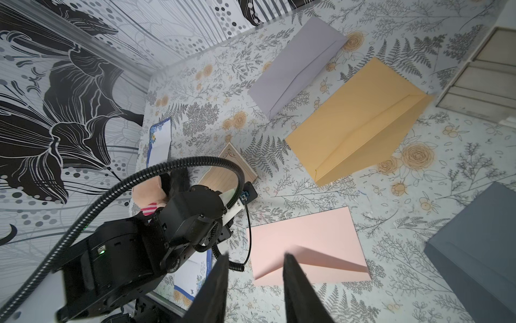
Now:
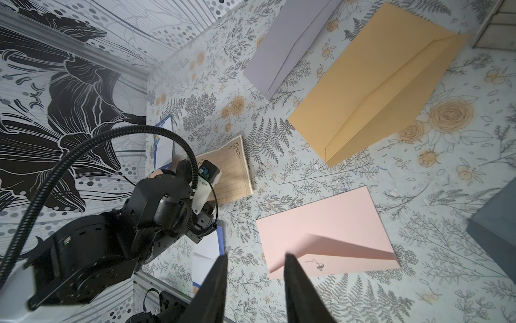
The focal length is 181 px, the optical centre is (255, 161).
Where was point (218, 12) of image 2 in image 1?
[229, 33]
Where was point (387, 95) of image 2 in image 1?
[370, 132]
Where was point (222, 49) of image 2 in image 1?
[229, 66]
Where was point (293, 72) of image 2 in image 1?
[293, 99]
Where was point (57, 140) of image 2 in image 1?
[49, 127]
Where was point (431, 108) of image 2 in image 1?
[403, 148]
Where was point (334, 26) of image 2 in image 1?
[332, 67]
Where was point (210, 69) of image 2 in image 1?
[216, 83]
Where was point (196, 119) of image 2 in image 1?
[196, 126]
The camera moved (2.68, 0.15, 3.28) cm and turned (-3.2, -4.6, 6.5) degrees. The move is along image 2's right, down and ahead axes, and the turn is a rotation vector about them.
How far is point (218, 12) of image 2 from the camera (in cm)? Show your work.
In image 1: (229, 33)
Lens distortion: small, but non-square pixels can throw off triangulation
Depth by eye ≈ 50.9 cm
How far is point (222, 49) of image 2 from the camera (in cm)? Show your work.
In image 1: (229, 66)
Lens distortion: small, but non-square pixels can throw off triangulation
Depth by eye ≈ 48.5 cm
